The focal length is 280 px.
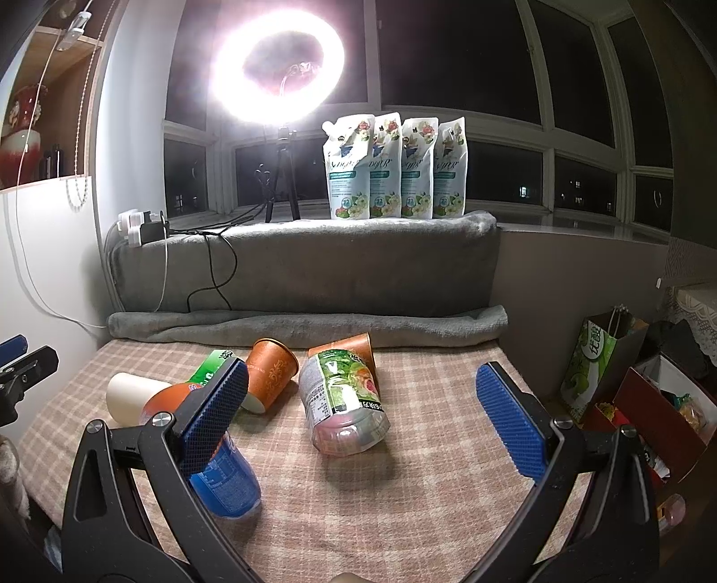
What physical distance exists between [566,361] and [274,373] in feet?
2.173

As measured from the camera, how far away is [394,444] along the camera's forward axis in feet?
0.861

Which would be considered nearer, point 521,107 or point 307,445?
point 307,445

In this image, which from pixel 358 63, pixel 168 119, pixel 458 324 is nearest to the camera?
pixel 458 324

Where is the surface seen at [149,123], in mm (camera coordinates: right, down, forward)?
(-649, -494, 559)

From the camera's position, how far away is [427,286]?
467 millimetres

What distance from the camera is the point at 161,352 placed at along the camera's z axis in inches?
16.43

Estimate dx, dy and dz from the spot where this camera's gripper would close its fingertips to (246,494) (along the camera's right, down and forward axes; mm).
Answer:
(-93, 135, 33)

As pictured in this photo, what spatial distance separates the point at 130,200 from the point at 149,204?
0.087 meters

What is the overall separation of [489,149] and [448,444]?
127.8 cm

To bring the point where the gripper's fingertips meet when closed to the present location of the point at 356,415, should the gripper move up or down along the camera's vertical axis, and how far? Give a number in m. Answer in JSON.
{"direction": "down", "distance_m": 0.080}

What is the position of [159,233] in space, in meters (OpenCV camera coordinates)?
(-0.418, -0.105, 0.460)

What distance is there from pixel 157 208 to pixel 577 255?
3.711 ft

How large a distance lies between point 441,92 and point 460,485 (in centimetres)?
136.7

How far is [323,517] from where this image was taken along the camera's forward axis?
178 mm

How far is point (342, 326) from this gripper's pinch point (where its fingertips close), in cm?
31.8

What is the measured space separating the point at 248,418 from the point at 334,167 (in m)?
0.482

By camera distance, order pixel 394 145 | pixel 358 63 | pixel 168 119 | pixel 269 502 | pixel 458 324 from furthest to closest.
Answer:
pixel 358 63
pixel 168 119
pixel 394 145
pixel 458 324
pixel 269 502

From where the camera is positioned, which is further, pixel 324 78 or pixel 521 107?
pixel 521 107

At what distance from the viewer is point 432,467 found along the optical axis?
0.744 feet

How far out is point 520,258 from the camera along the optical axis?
448 mm

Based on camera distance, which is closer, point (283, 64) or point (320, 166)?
point (283, 64)

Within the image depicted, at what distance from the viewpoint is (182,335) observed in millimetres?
452

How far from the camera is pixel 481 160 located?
1115 millimetres

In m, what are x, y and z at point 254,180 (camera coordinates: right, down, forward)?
(-0.495, -0.483, 1.172)

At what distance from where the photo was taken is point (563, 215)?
3.746ft

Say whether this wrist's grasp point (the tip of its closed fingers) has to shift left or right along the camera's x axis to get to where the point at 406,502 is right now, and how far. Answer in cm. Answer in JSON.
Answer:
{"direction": "right", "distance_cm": 4.1}
